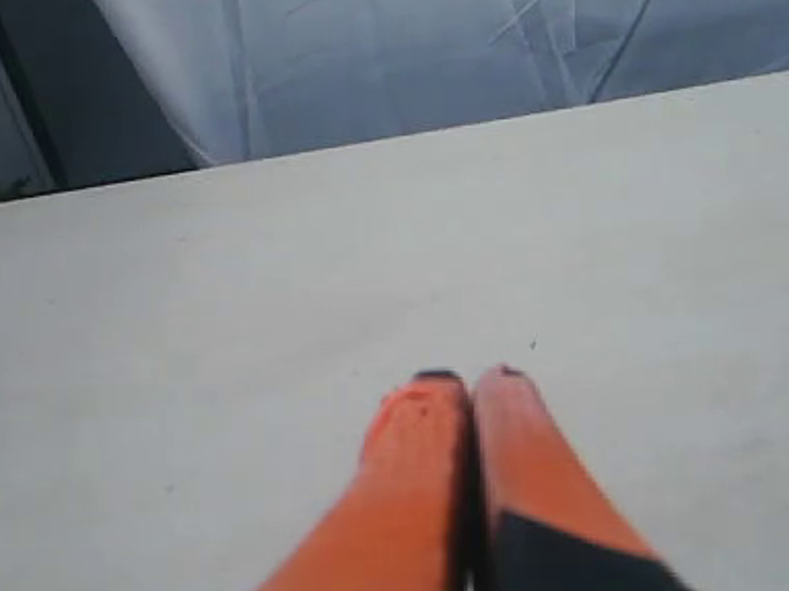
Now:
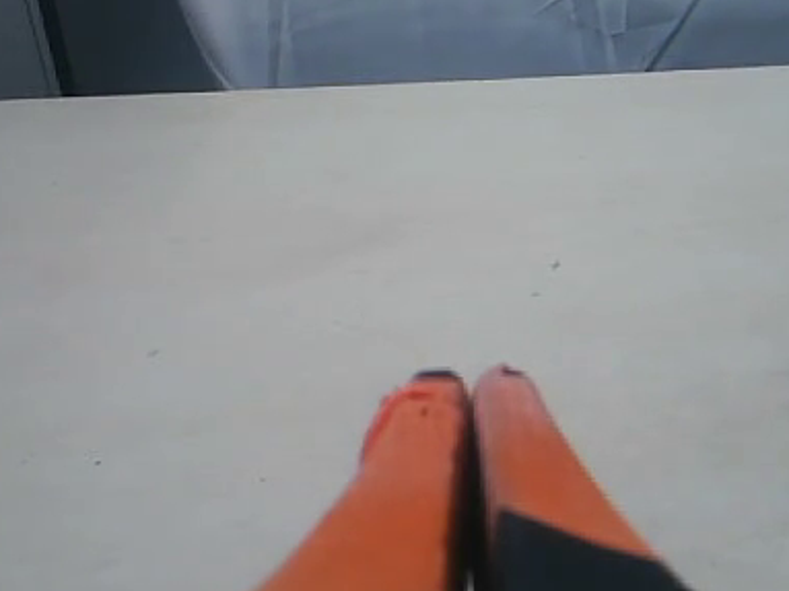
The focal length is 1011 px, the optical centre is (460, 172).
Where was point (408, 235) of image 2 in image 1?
[394, 324]
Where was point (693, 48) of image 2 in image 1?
[642, 60]
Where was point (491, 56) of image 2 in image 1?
[450, 89]
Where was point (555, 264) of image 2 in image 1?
[532, 343]
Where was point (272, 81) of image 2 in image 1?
[246, 147]
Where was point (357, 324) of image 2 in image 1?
[357, 433]
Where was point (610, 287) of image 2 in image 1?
[585, 364]
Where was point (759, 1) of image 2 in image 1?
[701, 8]
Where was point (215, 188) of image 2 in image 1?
[205, 289]
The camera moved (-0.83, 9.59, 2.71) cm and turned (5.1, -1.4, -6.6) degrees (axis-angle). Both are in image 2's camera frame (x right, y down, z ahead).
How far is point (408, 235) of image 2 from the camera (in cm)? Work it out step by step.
In image 1: (394, 324)
Lens distortion: small
Without the rotation = (394, 324) rotated by (-5.1, 1.4, 6.6) degrees = (395, 410)
Parallax in y = 410 − 235 = 175 px
Pixels from centre = 410 − 172 = 238 px
Depth = (focal length × move down − pixels from centre × move ahead) ÷ parallax = (1011 × 9.59 − 238 × 2.71) ÷ 175 = (9695.49 − 644.98) ÷ 175 = 9050.51 ÷ 175 = 51.7 cm
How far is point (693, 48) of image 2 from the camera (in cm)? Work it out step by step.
In image 1: (642, 60)
Lens distortion: small
Without the rotation = (642, 60) rotated by (-5.1, 1.4, 6.6) degrees = (673, 173)
Parallax in y = 173 − 48 = 125 px
Pixels from centre = 173 − 172 = 1 px
Depth = (focal length × move down − pixels from centre × move ahead) ÷ parallax = (1011 × 9.59 − 1 × 2.71) ÷ 125 = (9695.49 − 2.71) ÷ 125 = 9692.78 ÷ 125 = 77.5 cm
